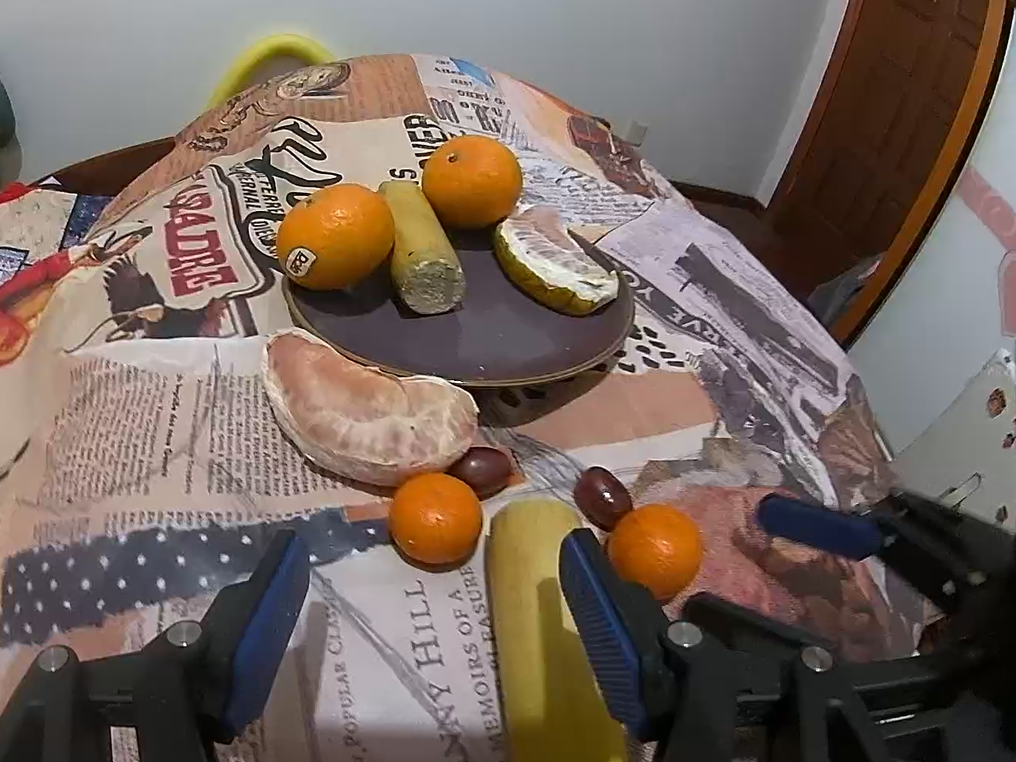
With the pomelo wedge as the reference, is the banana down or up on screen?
down
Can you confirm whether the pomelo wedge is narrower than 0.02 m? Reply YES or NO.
NO
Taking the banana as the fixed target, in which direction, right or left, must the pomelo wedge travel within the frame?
right
